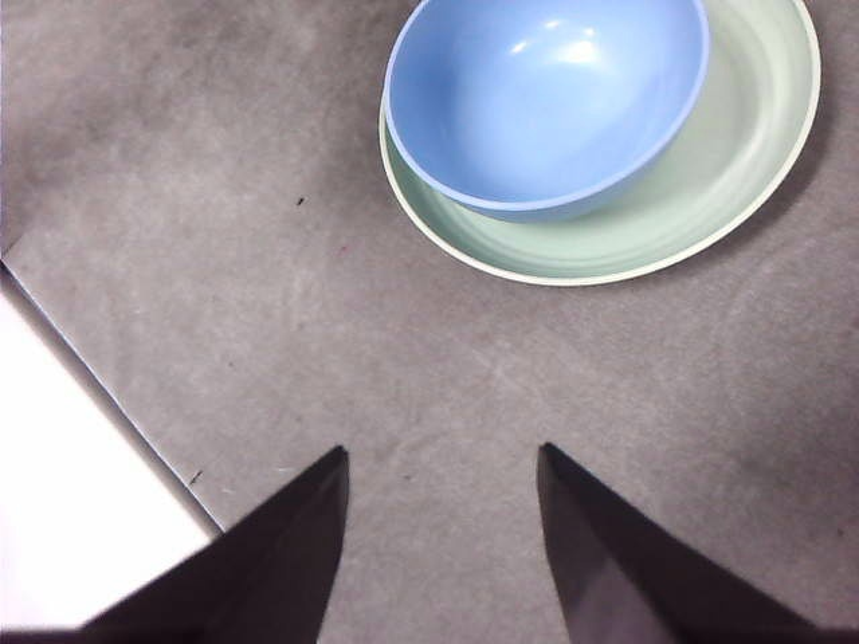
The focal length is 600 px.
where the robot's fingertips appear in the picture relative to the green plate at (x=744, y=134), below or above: below
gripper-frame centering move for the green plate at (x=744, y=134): 13.8 centimetres right; 5.1 centimetres up
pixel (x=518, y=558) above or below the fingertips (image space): below
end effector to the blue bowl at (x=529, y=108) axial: 22.3 centimetres
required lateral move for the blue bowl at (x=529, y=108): right
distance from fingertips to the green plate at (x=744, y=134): 23.7 centimetres
